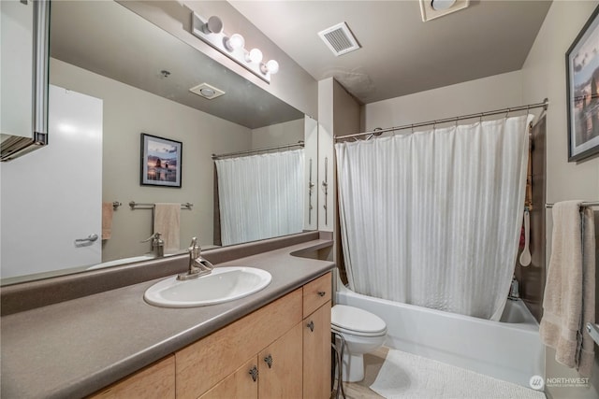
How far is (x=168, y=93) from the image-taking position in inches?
49.8

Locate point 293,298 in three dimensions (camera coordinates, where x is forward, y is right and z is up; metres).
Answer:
(1.07, -0.03, -0.44)

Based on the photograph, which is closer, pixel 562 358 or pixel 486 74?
pixel 562 358

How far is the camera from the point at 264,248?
172 cm

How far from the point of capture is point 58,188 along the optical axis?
2.94 ft

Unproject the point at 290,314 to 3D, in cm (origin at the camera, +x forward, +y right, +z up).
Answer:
(105, -4, -50)

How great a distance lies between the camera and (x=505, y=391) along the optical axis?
4.96 ft

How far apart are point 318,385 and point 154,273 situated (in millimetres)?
1016

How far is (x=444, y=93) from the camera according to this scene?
250 cm

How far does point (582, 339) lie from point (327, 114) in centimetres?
213

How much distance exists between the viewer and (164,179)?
126 cm

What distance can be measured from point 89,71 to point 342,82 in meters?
2.05

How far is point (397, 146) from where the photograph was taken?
205cm

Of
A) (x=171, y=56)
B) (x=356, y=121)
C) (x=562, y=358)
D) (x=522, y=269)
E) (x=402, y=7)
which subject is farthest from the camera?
(x=356, y=121)

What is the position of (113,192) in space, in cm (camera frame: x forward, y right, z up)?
(105, -81, 3)

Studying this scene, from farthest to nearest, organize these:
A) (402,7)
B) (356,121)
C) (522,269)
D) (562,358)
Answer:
(356,121) > (522,269) > (402,7) > (562,358)

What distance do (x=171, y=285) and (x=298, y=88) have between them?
1841 mm

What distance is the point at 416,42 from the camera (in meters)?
1.84

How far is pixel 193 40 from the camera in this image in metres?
1.30

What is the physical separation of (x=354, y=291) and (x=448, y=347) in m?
0.80

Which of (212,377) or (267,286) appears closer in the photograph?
(212,377)

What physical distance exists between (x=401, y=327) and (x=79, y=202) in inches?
87.2
